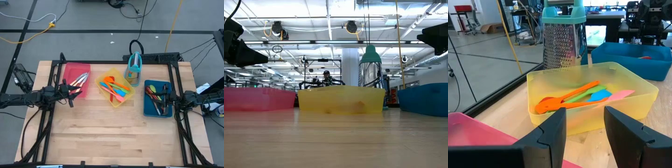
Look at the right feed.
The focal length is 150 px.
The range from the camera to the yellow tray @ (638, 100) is 270 mm.
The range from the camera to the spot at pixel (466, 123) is 246 mm.
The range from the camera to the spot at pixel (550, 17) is 407 mm.
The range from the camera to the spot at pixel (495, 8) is 5489 mm.
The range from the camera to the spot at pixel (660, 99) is 362 mm.
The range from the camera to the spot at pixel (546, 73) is 400 mm.
